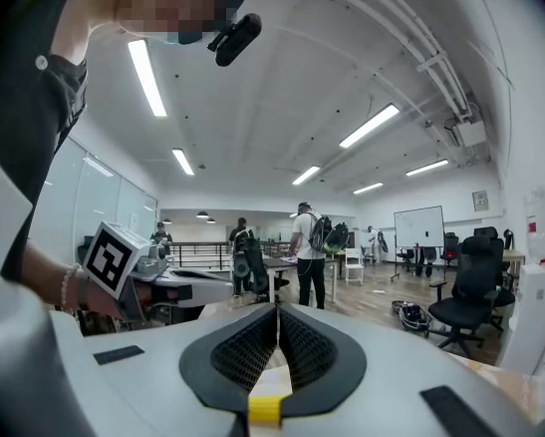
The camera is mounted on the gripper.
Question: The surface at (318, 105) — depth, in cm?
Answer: 241.8 centimetres

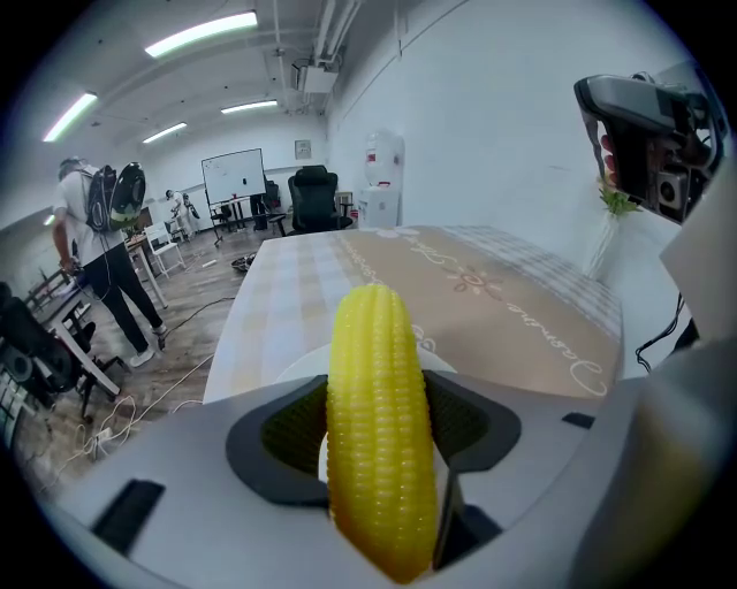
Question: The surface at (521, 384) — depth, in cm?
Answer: 11.8 centimetres

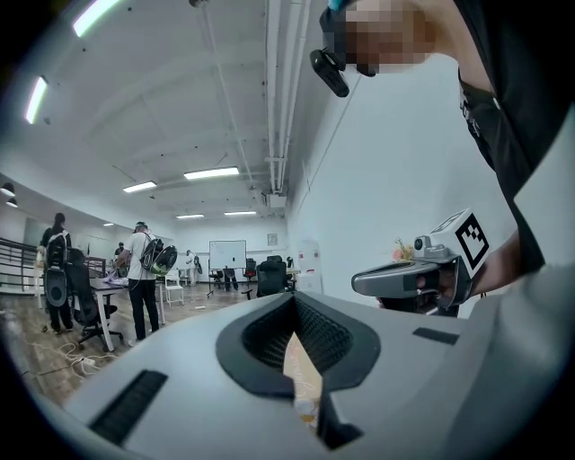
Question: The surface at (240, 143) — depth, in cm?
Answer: 201.0 centimetres

